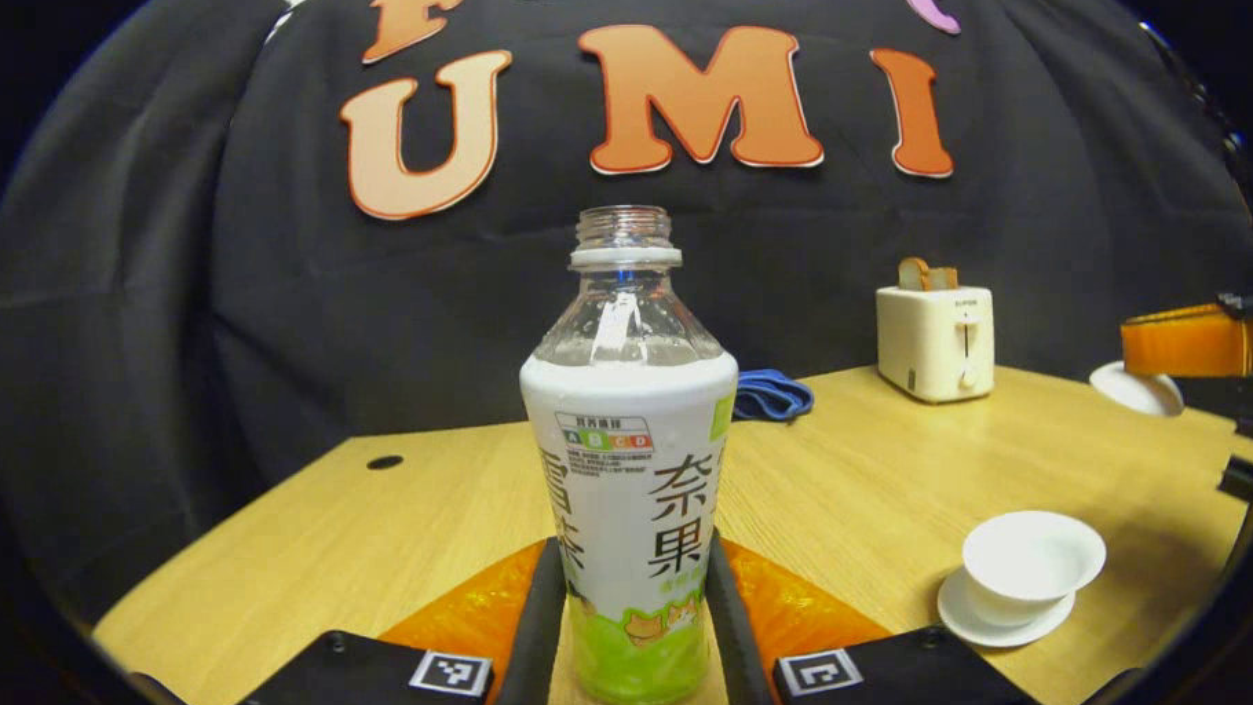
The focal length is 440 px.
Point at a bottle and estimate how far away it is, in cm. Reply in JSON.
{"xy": [627, 373], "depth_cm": 8.9}
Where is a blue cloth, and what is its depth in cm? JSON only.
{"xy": [774, 398], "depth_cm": 51.8}
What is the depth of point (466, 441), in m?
0.568
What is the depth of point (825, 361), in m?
0.668
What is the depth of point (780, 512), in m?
0.297
